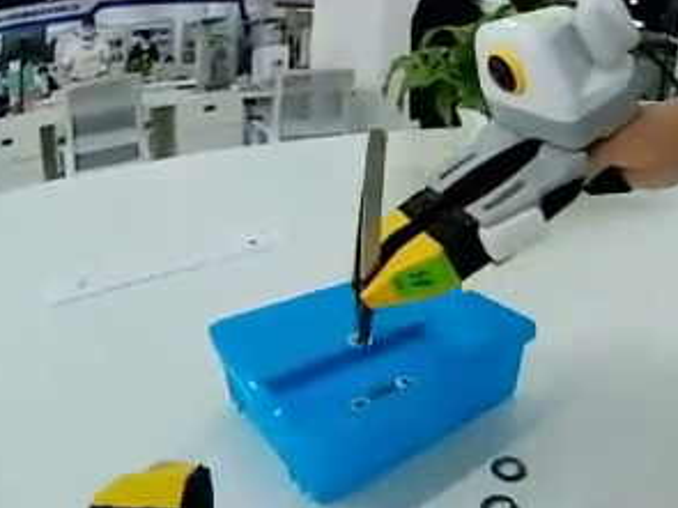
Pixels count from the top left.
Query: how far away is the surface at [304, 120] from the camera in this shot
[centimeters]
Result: It's about 272.1 cm away.
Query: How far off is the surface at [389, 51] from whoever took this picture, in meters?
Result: 3.115 m from the camera.
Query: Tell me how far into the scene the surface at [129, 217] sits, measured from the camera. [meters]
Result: About 0.649 m from the camera.
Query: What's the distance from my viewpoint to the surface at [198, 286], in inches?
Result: Around 17.8 in.
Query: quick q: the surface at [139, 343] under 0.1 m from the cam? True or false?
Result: False.
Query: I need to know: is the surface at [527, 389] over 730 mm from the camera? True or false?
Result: False.
